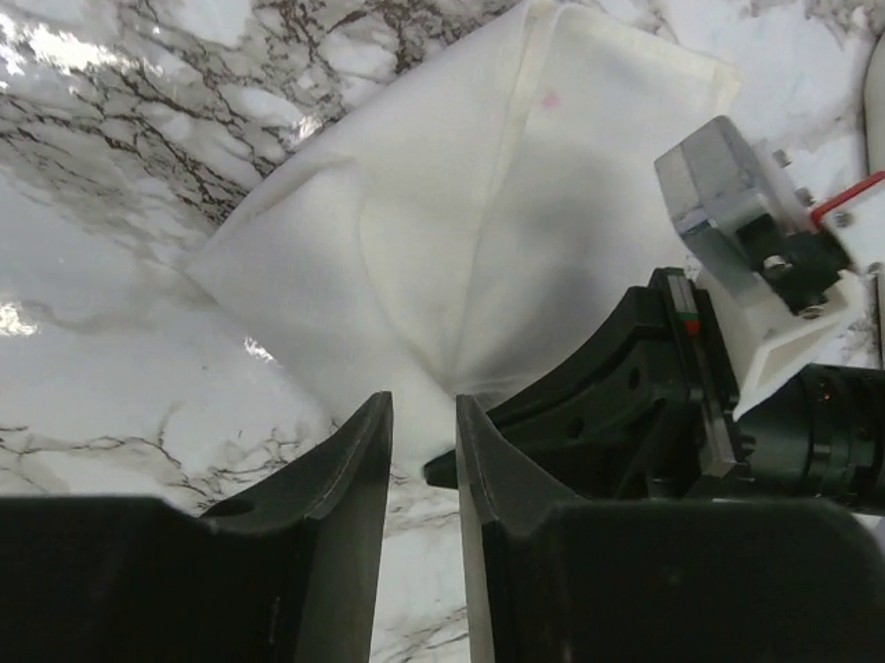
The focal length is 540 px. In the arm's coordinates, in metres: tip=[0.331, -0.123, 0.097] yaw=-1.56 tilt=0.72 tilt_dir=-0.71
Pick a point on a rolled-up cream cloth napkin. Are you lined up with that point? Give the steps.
Rolled-up cream cloth napkin: at (459, 231)
Where the gripper would land if lowered vertically: (348, 342)
Error right in the picture: about 0.056 m
Error up in the picture: about 0.033 m
Picture right, in the arm's axes = (cos(yaw), sin(yaw)) = (cos(-1.56), sin(-1.56)) = (0.011, -1.000)
Picture up, in the arm's axes = (-sin(yaw), cos(yaw)) = (1.000, 0.011)
Move = error right * picture right + error up * picture up = 0.056 * (0.011, -1.000) + 0.033 * (1.000, 0.011) = (0.034, -0.056) m
Goal = tip + move = (0.331, -0.123) + (0.034, -0.056) = (0.365, -0.179) m
Distance to move = sqrt(0.034^2 + (-0.056)^2) = 0.066 m
Lined up (within 0.02 m)? 0.066 >= 0.02, so no
